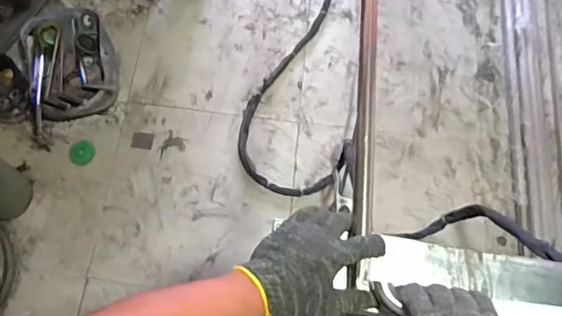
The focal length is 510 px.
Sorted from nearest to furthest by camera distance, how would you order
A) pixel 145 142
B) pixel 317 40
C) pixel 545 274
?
pixel 545 274
pixel 145 142
pixel 317 40

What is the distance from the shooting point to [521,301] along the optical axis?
693 mm

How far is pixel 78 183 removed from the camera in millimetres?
1633

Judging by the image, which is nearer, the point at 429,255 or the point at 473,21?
the point at 429,255

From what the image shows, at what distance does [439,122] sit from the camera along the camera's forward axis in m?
1.826

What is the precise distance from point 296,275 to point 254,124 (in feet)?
3.879

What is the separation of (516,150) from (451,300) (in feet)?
4.331

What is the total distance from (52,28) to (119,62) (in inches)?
10.20

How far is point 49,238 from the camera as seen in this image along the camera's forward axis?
1.536 m

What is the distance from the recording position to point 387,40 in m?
1.950

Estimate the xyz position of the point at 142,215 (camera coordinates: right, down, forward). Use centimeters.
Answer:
(-45.1, 18.4, 161.8)

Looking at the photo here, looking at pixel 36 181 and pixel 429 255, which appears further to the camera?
pixel 36 181

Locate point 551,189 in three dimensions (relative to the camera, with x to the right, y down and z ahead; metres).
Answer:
(0.837, 0.091, 1.772)

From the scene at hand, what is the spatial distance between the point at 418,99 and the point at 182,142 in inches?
32.76

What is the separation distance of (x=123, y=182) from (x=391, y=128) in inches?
36.49

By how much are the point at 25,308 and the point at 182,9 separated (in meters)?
1.161

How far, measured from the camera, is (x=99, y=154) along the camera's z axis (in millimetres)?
1675

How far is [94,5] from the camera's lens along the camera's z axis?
184.0 centimetres

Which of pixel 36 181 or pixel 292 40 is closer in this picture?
pixel 36 181

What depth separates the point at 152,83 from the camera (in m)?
1.777

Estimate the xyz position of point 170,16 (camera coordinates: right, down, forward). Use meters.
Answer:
(-0.425, -0.540, 1.879)

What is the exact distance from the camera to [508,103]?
185.8 cm

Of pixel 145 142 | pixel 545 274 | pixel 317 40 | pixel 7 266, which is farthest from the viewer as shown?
pixel 317 40
